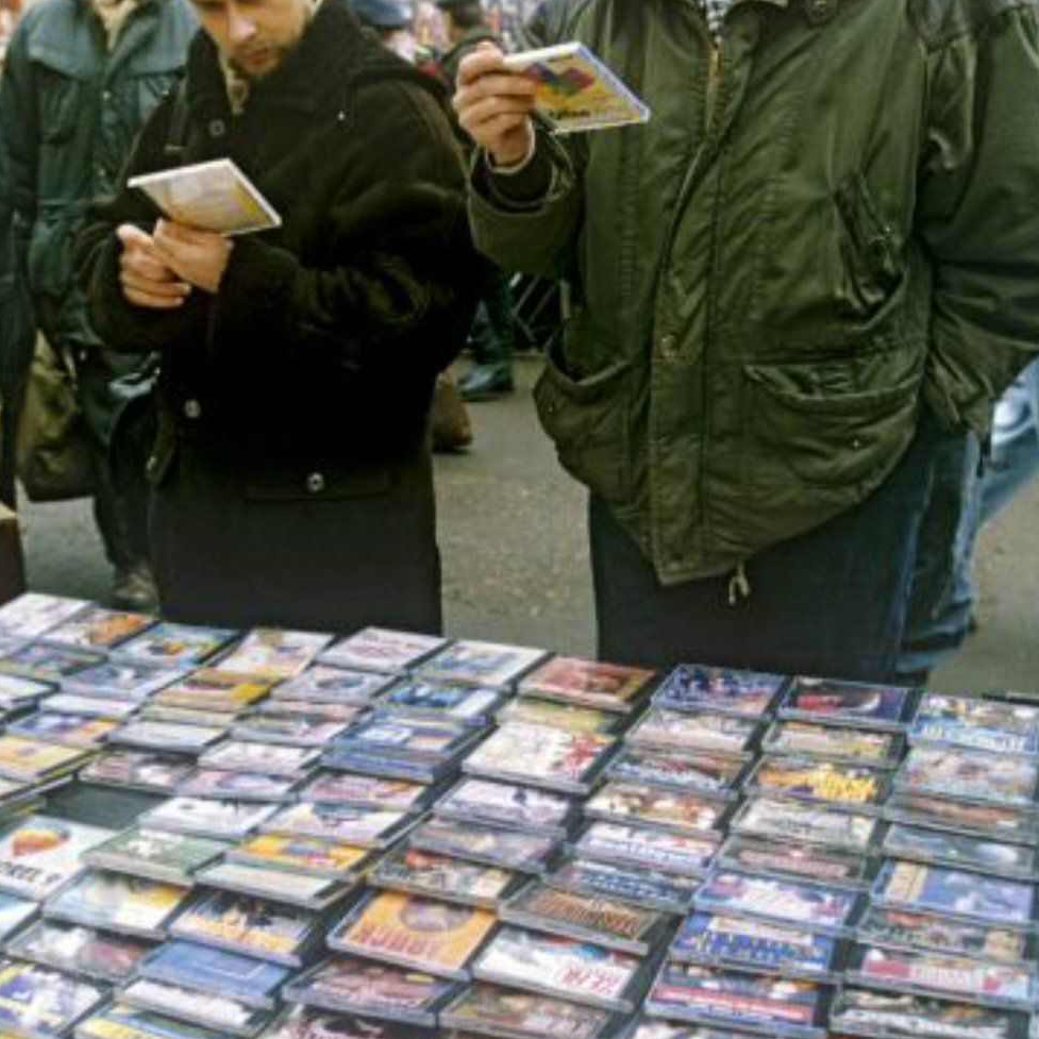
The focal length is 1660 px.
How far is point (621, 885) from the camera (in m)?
1.294
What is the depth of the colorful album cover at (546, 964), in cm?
118.3
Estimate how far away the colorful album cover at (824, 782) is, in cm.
145.9
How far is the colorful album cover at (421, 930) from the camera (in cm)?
123.2
